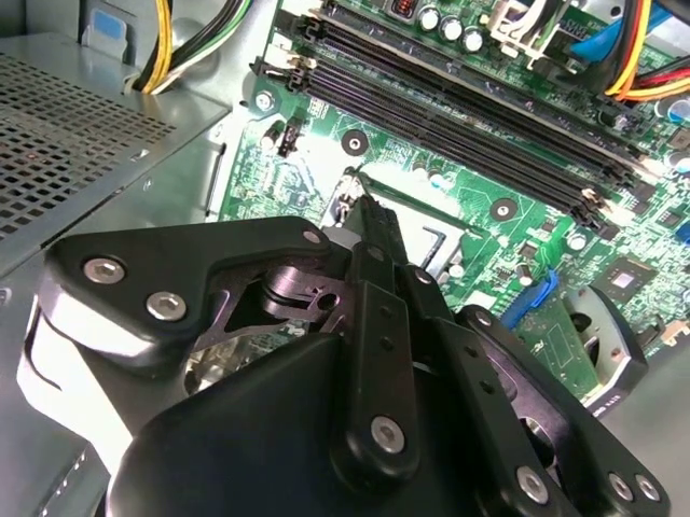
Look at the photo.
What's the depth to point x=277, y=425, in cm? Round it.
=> Roughly 7 cm.
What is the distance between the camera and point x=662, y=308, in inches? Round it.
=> 8 in.
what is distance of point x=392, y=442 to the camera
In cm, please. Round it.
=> Somewhere near 6 cm.
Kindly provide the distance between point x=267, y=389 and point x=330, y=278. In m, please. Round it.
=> roughly 0.05 m
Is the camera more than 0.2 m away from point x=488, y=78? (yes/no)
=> no
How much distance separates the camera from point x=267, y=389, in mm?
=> Somewhere near 70 mm.
